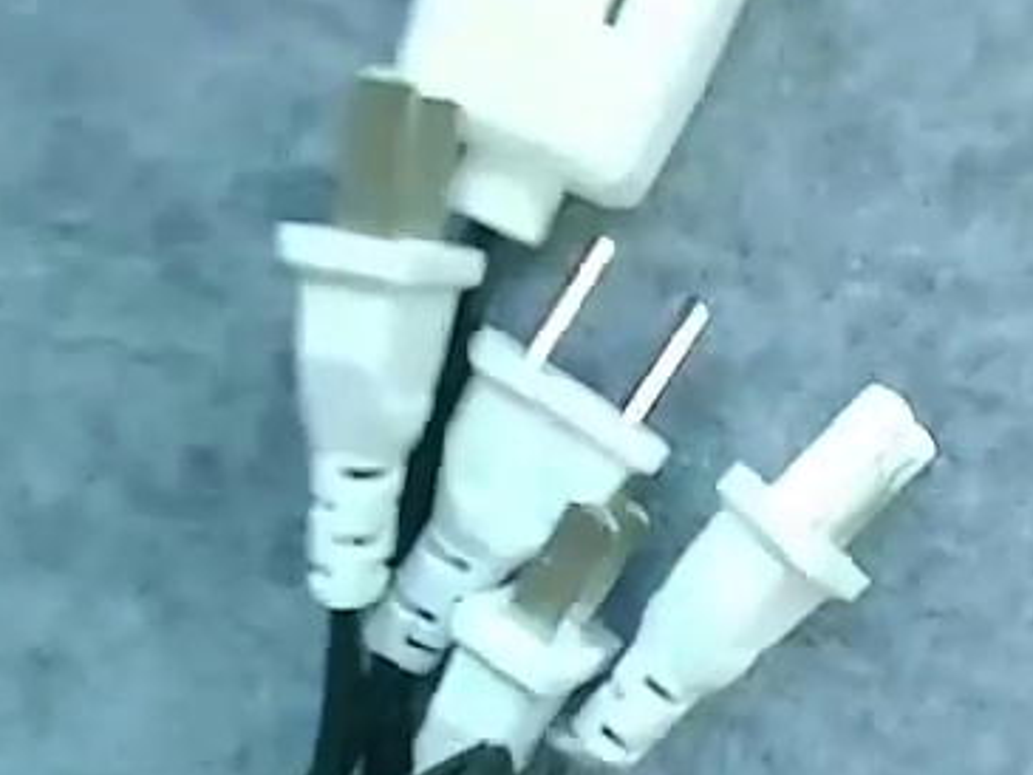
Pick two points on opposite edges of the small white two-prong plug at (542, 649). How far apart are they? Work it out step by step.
Physical span: about 1.5 cm
Opposite edges: (476, 595), (583, 683)
Apparent span = sqrt((583 - 476)^2 + (683 - 595)^2) = 139 px
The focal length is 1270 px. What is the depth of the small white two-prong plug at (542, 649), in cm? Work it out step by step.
Distance from the camera = focal length * physical span / apparent span = 1270 * 1.5 / 139 = 13.7 cm
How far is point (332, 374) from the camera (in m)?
0.124
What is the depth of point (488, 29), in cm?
12.8
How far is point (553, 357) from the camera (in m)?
0.147
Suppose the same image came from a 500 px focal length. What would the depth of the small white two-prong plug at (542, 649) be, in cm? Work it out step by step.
Distance from the camera = focal length * physical span / apparent span = 500 * 1.5 / 139 = 5.4 cm
